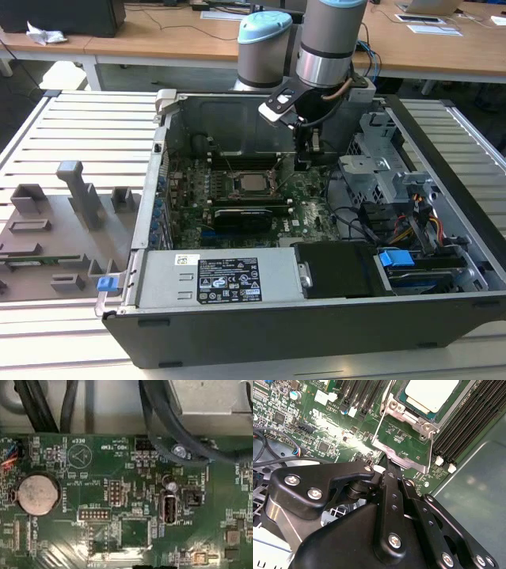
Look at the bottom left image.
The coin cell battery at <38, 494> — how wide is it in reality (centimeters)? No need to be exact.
roughly 2cm
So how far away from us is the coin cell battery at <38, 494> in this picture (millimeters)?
I'd say 198mm.
